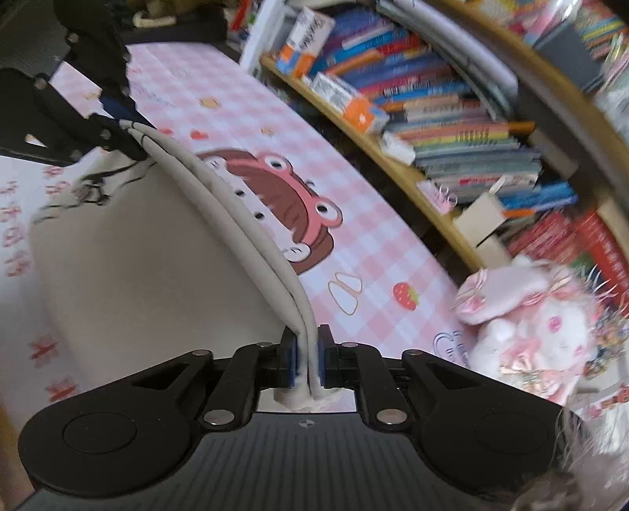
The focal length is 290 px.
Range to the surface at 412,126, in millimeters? About 439 mm
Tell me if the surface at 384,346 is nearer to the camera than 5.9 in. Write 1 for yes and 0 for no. 0
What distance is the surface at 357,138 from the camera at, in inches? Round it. About 18 in
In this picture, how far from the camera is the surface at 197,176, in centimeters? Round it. About 14 cm
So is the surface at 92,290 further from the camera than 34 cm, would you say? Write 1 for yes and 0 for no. 0
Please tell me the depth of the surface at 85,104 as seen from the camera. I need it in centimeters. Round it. About 29 cm
